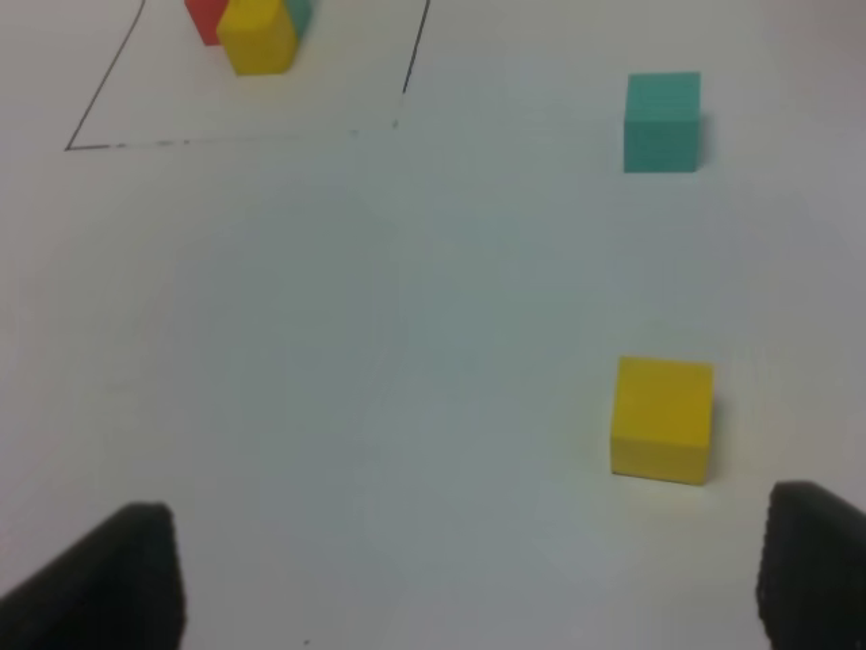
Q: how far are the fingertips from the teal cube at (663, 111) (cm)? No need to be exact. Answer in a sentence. The teal cube at (663, 111) sits 39 cm from the gripper's fingertips.
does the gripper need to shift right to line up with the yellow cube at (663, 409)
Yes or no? yes
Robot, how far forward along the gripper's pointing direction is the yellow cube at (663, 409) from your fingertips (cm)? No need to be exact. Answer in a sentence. In the gripper's forward direction, the gap from the tips to the yellow cube at (663, 409) measures 21 cm.
